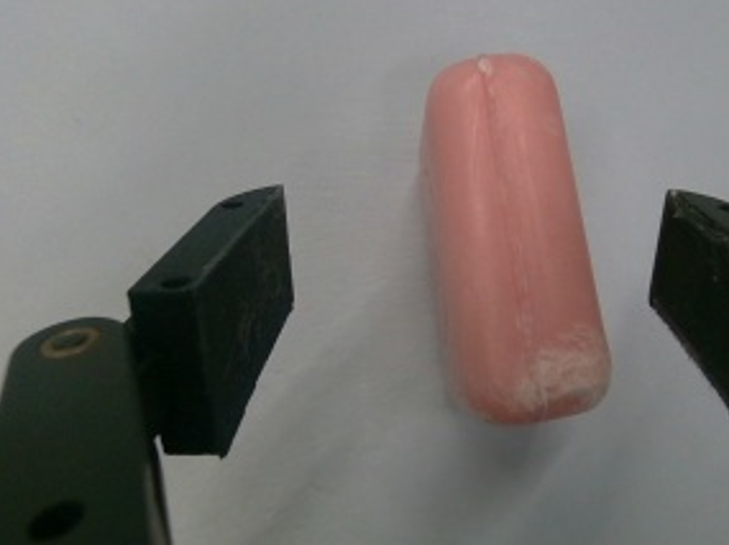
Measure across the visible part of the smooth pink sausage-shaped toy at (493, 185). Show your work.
Actual span ≈ 7.6 cm
Edge pixels: (468, 59), (540, 420)
Span in the image = √((540 − 468)² + (420 − 59)²) = 368 px
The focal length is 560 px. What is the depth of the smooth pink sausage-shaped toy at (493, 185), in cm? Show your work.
Distance = focal length × actual span ÷ span in the image = 560 × 7.6 ÷ 368 = 11.6 cm
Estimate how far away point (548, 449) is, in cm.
15.1
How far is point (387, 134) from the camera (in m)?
0.172
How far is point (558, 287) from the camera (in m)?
0.107
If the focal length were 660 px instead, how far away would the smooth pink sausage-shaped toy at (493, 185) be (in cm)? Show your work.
Distance = focal length × actual span ÷ span in the image = 660 × 7.6 ÷ 368 = 13.6 cm
